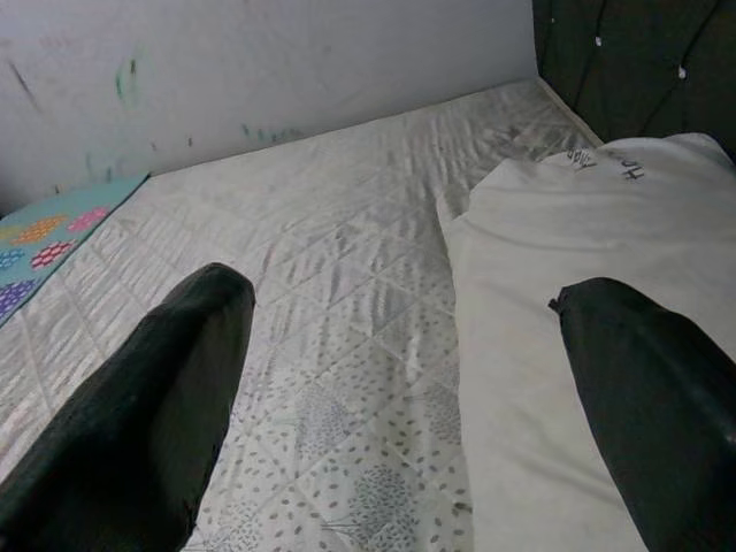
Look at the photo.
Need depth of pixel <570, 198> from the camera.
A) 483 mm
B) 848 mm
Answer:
A) 483 mm
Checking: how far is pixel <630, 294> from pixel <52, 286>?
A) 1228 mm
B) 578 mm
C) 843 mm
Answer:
A) 1228 mm
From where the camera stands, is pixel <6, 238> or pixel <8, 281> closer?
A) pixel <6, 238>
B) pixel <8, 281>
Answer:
B) pixel <8, 281>
